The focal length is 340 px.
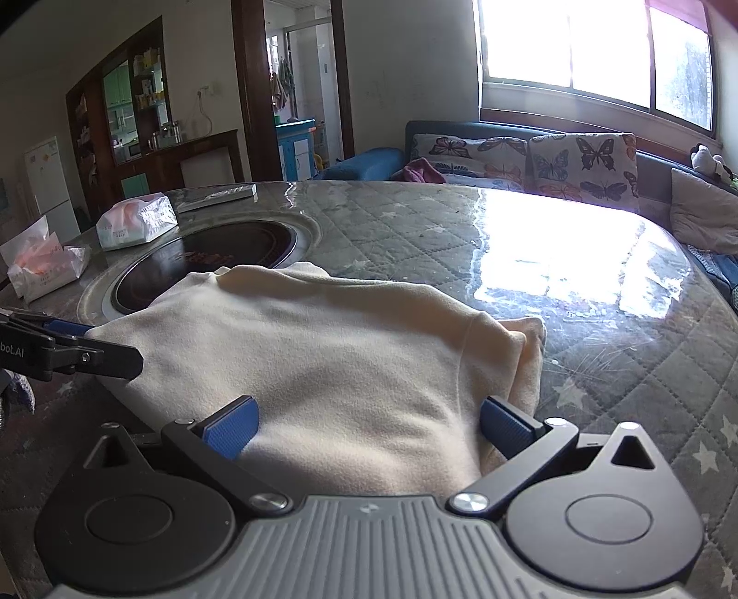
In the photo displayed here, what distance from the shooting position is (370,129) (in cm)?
189.1

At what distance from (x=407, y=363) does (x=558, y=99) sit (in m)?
2.646

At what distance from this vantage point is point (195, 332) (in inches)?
7.87

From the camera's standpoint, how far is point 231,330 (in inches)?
8.15

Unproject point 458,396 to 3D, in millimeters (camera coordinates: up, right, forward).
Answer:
(-36, 41, 157)

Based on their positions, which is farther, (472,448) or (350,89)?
(350,89)

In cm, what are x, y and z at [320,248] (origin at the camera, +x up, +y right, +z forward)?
(7.7, -5.4, 35.7)

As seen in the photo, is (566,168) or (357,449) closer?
(357,449)

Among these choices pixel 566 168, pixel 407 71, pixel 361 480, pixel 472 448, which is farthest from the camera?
pixel 407 71

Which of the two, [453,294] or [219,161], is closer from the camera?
[453,294]

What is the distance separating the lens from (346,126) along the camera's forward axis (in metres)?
1.934

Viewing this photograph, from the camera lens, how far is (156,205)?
1.456 ft

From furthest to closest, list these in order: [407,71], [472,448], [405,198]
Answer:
[407,71] > [405,198] > [472,448]

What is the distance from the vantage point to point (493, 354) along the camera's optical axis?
172 millimetres

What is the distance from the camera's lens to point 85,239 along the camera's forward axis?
57.5 cm

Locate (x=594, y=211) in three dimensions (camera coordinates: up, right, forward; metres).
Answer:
(0.174, 0.352, 0.440)

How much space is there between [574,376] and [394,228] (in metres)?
0.271

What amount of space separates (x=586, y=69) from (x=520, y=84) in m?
0.580

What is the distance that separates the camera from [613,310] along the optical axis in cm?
23.1

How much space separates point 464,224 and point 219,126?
2595 millimetres

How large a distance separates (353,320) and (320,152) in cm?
418.1

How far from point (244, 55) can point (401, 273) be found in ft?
8.349

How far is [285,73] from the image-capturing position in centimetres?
309.0
